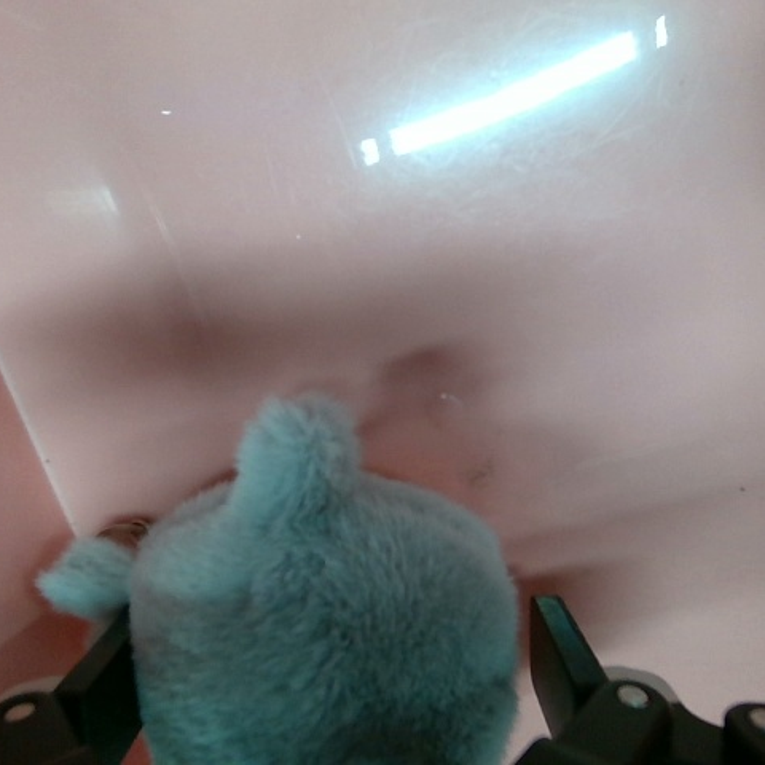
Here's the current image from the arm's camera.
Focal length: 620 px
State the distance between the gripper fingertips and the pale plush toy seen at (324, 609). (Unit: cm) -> 4.5 centimetres
